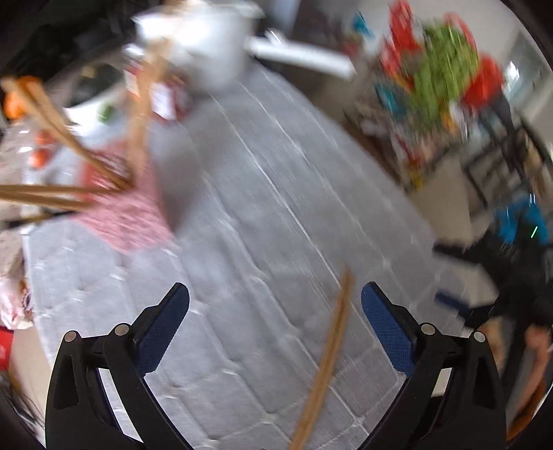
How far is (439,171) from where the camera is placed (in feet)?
3.200

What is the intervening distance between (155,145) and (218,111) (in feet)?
0.405

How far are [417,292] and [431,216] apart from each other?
30.56 inches

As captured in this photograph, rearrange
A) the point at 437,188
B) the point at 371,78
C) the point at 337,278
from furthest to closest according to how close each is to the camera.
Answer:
the point at 437,188 → the point at 371,78 → the point at 337,278

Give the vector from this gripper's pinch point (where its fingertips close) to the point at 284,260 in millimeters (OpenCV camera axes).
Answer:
(9, 2, 101)

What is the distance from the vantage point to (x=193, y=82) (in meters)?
0.290

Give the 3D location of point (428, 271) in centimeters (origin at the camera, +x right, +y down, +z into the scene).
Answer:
(22.6, 6.7, 25.3)

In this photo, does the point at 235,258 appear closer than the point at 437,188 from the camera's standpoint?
Yes

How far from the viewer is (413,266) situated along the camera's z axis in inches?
9.96

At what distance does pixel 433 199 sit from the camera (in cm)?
84.5

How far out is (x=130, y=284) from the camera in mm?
186

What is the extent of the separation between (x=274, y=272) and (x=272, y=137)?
20.9 cm

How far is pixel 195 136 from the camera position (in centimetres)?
28.8

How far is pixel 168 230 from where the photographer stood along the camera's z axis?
196 millimetres

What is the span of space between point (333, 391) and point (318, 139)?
359mm

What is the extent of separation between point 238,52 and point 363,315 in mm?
455

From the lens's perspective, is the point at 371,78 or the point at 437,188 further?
the point at 437,188

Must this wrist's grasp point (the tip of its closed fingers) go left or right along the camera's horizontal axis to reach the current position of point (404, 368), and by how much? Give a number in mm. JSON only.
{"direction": "right", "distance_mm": 48}

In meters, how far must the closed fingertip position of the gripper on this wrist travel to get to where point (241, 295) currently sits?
0.091

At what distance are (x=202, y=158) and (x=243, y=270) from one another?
165mm

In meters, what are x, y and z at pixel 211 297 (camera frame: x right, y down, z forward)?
(-0.066, 0.072, 0.200)

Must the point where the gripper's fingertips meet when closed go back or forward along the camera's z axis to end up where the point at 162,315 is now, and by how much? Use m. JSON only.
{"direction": "back", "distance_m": 0.056}

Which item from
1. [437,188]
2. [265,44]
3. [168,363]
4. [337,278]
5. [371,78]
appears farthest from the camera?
[437,188]

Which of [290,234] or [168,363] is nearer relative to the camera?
[168,363]

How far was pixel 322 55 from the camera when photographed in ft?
1.006

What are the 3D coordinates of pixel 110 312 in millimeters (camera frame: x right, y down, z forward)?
(-182, 94, 166)

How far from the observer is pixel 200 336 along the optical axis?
0.181 meters
